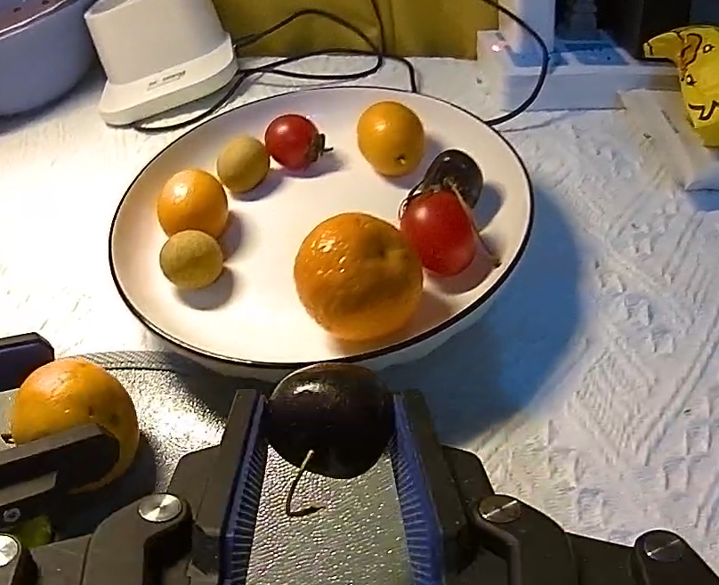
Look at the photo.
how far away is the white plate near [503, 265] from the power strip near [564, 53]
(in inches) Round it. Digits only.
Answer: 7
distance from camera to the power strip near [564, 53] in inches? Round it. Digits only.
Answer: 12
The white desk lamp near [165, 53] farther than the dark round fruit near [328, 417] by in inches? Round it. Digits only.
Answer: 9
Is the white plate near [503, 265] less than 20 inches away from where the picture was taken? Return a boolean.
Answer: true
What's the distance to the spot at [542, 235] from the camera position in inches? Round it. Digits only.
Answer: 9
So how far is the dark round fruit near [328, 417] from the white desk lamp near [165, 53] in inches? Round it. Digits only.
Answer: 13
